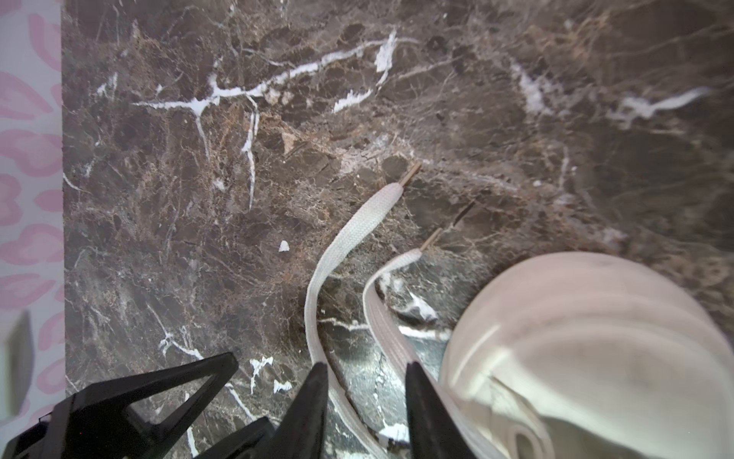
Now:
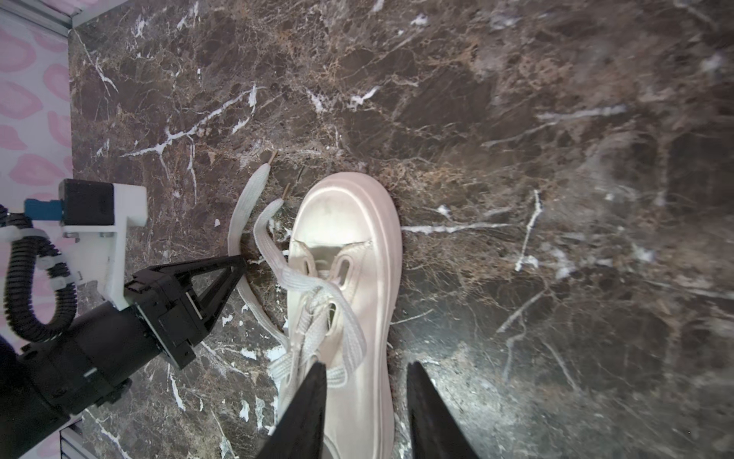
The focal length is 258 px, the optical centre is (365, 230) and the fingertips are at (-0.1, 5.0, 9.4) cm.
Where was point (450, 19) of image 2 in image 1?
out of view
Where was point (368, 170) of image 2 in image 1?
[627, 248]
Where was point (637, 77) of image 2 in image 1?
out of view
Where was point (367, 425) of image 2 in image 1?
out of view
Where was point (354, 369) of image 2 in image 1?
out of view
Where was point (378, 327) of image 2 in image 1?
out of view
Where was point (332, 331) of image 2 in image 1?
out of view
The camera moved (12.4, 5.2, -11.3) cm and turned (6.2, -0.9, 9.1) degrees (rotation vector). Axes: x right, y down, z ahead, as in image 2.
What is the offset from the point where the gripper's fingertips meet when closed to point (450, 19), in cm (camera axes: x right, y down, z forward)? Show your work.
In image 1: out of view, so can't triangulate
Estimated depth ~ 19.9 cm
Right of the camera ~ 6.6 cm
Down from the camera ~ -15.3 cm
Offset = (right, down, depth) - fingertips = (6.6, -15.3, 19.9) - (-0.1, 5.0, 9.4) = (6.7, -20.3, 10.5) cm
Between the fingers? no
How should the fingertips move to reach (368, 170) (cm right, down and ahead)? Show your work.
In image 1: (627, 248)
Lens distortion: small
Corrected for the turn = (627, 248) rotated by (-6.2, 0.9, -9.1) degrees = (638, 234)
Disparity in x = 638 - 368 = 270 px
Pixels from centre = 638 - 365 = 273 px
Depth = (focal length * move right - pixels from centre * move ahead) / disparity = (258 * 12.4 - 273 * (-11.3)) / 270 = (3199.2 - (-3084.9)) / 270 = 6284.1 / 270 = 23.3 cm
Right of the camera ~ 0.3 cm
Down from the camera ~ -5.1 cm
Offset = (right, down, depth) - fingertips = (0.3, -5.1, 23.3) - (-0.1, 5.0, 9.4) = (0.4, -10.1, 13.9) cm
Between the fingers? no
